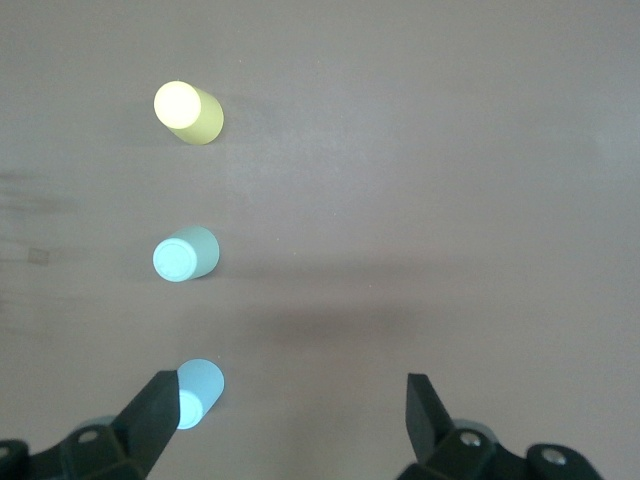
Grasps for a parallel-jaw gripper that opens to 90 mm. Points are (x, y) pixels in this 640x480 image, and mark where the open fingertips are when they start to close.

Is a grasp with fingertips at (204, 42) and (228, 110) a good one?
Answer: No

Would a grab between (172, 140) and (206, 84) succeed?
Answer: Yes

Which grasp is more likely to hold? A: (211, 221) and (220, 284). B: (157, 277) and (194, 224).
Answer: B

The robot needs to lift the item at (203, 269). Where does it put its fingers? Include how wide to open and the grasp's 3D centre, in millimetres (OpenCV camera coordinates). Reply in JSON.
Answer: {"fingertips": [[173, 227], [201, 283]], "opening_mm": 83, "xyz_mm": [-180, 19, 515]}

